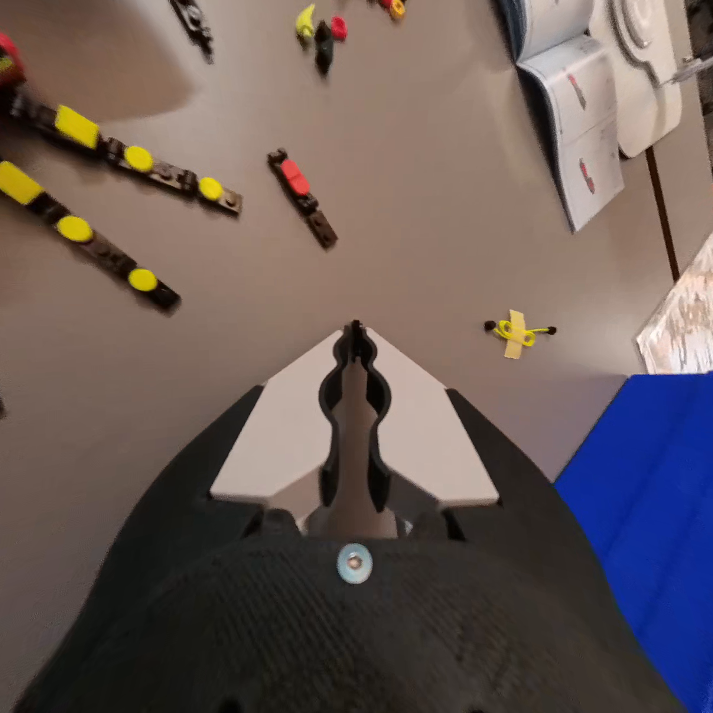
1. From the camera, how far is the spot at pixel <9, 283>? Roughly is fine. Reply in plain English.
As far as I can tell, the spot at pixel <9, 283> is 4 in from the camera.
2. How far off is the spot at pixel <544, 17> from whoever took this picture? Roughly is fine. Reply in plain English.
The estimated depth of the spot at pixel <544, 17> from the camera is 8 in.
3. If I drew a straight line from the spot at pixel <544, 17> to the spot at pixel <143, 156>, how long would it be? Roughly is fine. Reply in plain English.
Taking depth into account, the spot at pixel <544, 17> and the spot at pixel <143, 156> are 11 in apart.
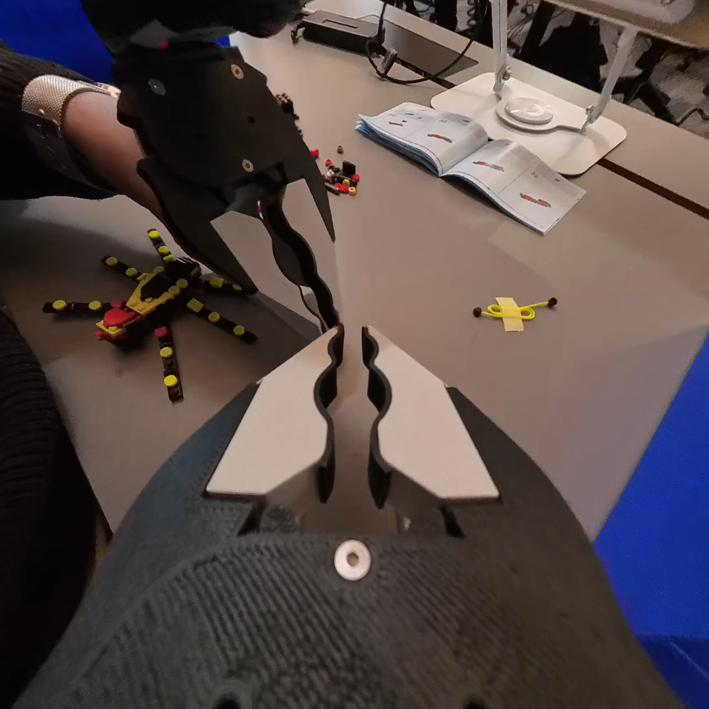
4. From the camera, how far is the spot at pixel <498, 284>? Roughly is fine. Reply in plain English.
As far as I can tell, the spot at pixel <498, 284> is 11 in from the camera.
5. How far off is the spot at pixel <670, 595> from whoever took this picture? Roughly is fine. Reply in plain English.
The estimated depth of the spot at pixel <670, 595> from the camera is 4 in.
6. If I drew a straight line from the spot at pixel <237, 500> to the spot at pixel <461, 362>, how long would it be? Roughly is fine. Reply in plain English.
Taking depth into account, the spot at pixel <237, 500> and the spot at pixel <461, 362> are 8 in apart.
